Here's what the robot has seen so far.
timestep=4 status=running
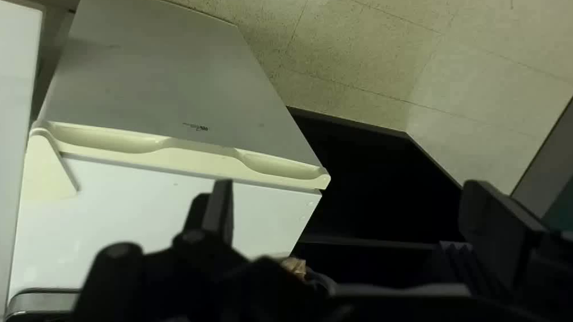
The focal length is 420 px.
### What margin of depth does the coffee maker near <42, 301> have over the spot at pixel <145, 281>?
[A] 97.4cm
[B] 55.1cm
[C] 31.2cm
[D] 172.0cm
B

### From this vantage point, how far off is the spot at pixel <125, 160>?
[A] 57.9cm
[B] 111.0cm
A

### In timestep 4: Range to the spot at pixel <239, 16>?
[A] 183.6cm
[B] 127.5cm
B

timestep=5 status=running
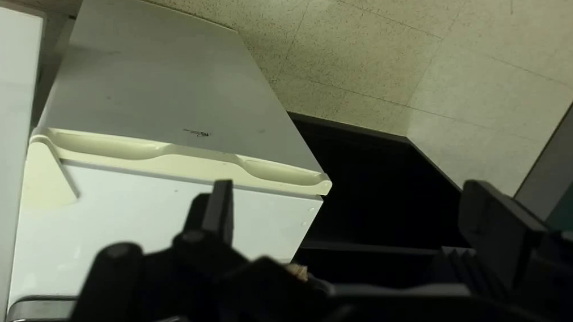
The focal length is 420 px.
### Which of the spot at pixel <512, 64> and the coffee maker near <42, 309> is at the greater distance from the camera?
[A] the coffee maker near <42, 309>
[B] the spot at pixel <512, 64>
B

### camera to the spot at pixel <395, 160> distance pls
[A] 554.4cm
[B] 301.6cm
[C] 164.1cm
C

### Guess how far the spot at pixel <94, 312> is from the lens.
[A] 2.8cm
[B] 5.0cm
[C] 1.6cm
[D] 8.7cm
D

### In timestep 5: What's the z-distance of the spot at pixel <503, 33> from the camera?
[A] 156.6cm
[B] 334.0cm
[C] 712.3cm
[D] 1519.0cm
A

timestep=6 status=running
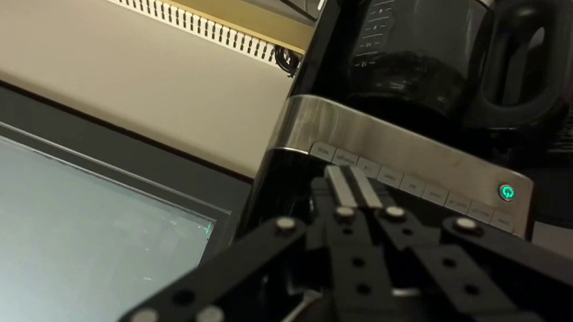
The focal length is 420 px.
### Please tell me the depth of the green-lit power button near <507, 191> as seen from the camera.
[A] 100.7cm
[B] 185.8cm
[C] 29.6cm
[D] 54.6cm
C

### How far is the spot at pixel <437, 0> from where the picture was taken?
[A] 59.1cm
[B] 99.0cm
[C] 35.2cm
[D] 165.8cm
C

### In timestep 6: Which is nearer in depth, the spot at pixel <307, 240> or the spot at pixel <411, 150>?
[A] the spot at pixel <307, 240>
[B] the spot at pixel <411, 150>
A

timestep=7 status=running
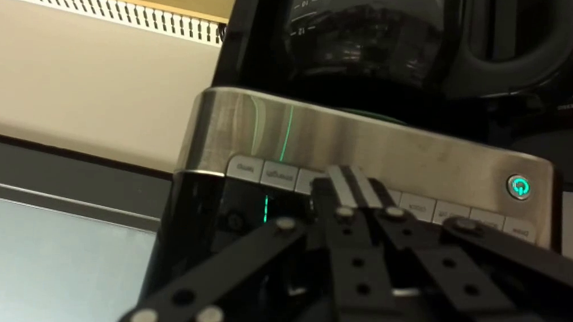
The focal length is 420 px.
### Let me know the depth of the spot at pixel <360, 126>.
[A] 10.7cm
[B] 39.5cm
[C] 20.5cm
C

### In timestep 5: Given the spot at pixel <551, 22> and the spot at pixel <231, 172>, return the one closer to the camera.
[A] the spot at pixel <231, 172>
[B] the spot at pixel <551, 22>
A

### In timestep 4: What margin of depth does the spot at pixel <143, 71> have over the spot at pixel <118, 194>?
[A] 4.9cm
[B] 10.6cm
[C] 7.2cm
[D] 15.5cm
D

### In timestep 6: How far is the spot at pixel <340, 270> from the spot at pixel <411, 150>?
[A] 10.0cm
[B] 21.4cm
B

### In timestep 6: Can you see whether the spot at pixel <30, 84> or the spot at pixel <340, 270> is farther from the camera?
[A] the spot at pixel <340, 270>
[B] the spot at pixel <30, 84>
B

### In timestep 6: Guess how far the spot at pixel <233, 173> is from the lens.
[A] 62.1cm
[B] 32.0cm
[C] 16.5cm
A

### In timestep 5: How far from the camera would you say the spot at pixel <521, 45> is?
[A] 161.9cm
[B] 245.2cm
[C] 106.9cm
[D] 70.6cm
A

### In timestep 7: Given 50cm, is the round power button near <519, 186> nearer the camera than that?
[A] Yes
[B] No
A

